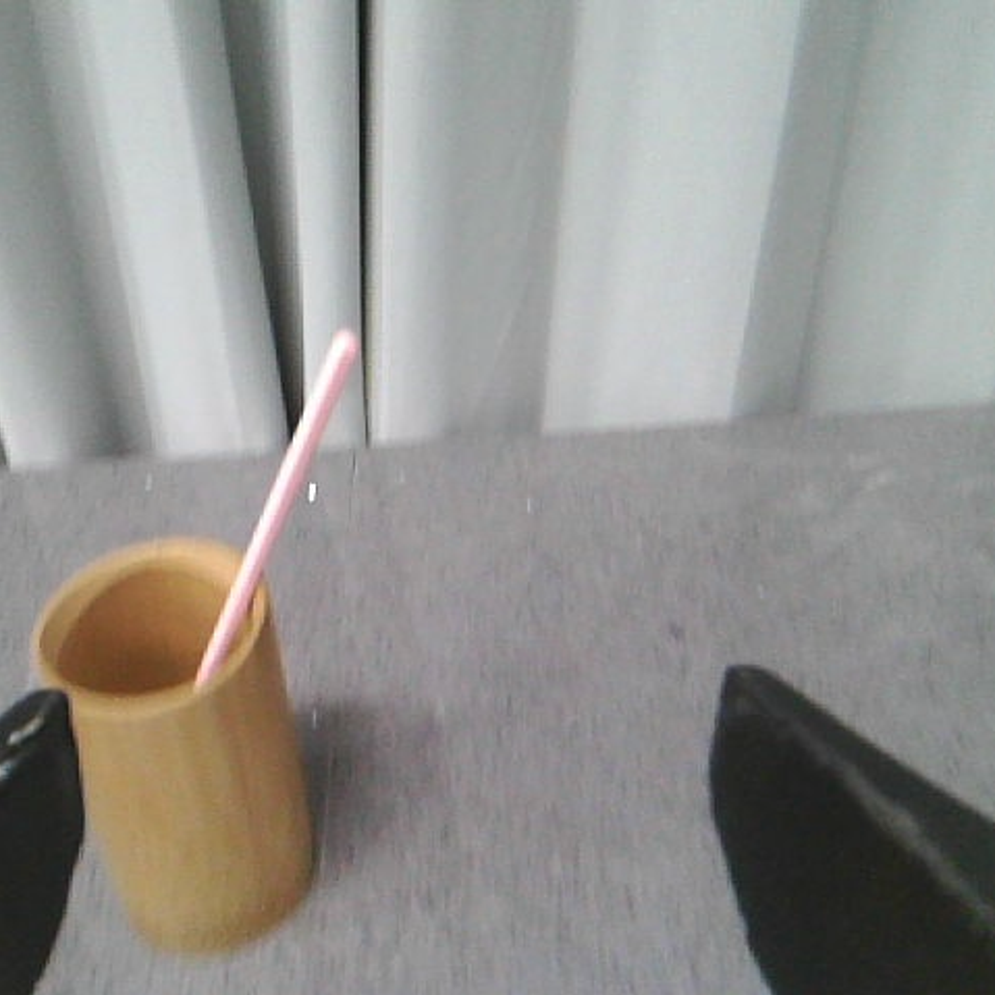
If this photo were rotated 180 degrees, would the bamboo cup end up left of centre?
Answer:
No.
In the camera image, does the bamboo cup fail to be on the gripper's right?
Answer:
Yes.
